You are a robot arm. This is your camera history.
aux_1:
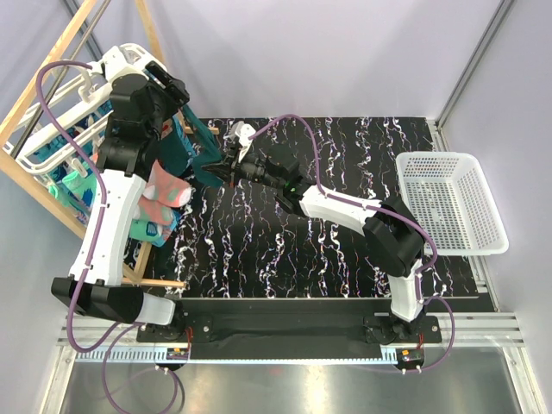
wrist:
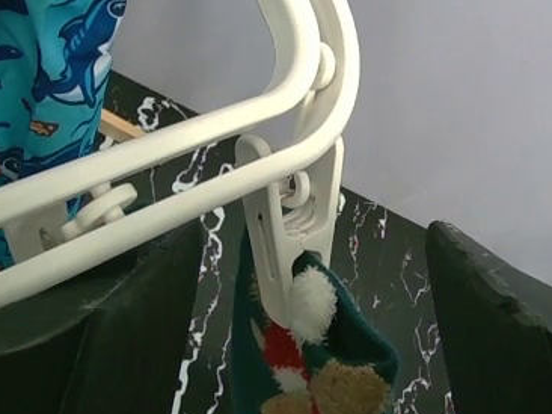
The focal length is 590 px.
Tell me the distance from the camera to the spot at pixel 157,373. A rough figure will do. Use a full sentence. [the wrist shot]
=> Along the camera's viewing axis, the spot at pixel 157,373 is 117 millimeters out.
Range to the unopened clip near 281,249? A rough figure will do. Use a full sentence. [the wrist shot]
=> Along the camera's viewing axis, the unopened clip near 281,249 is 145 millimeters out.
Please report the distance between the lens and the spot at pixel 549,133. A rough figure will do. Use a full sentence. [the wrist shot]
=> The spot at pixel 549,133 has a depth from the camera of 580 millimeters.
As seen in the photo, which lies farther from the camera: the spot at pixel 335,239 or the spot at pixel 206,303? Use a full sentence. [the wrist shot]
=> Comparing the spot at pixel 206,303 and the spot at pixel 335,239, the more distant object is the spot at pixel 335,239.
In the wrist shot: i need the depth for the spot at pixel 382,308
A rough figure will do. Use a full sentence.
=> Seen from the camera, the spot at pixel 382,308 lies at a depth of 699 millimeters.
